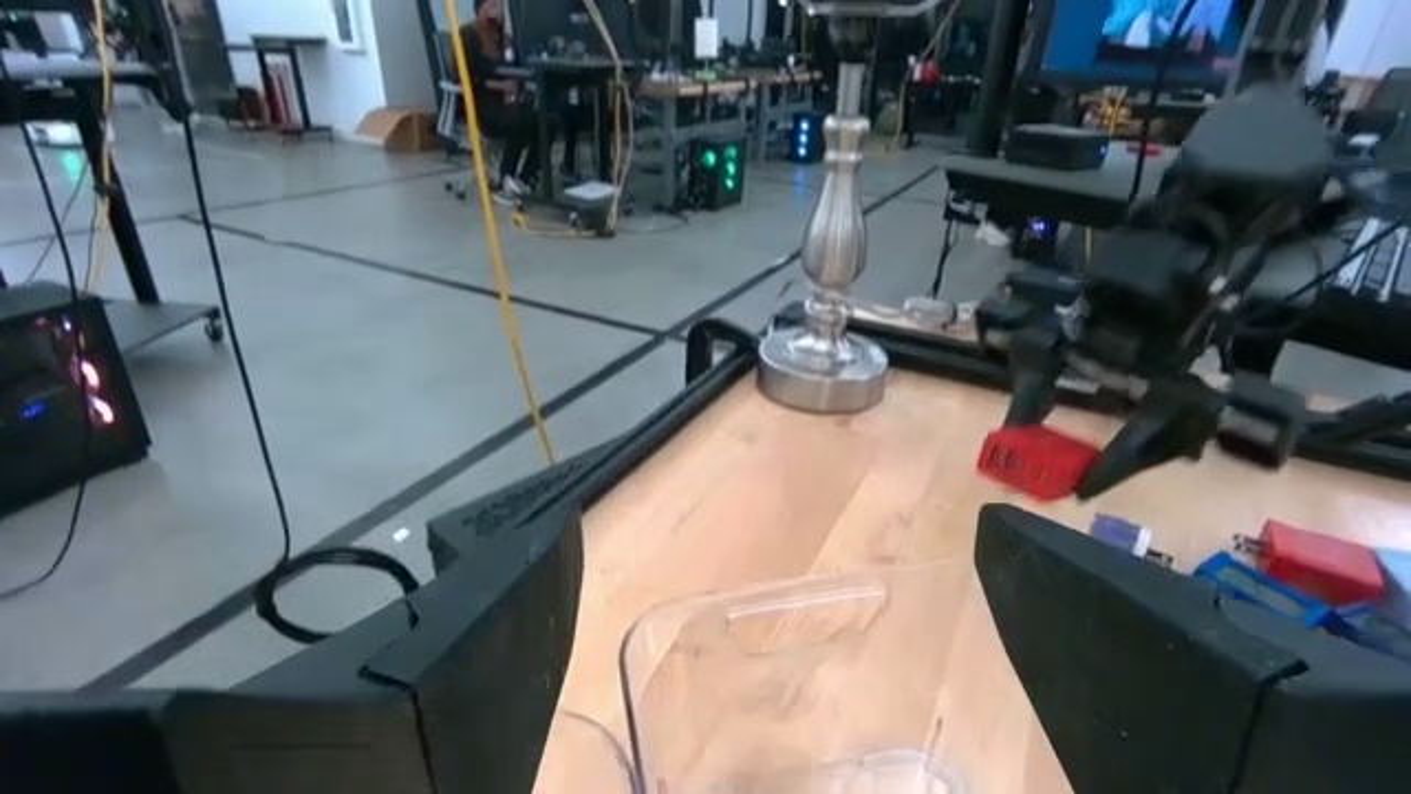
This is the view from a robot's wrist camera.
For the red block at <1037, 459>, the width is five centimetres.
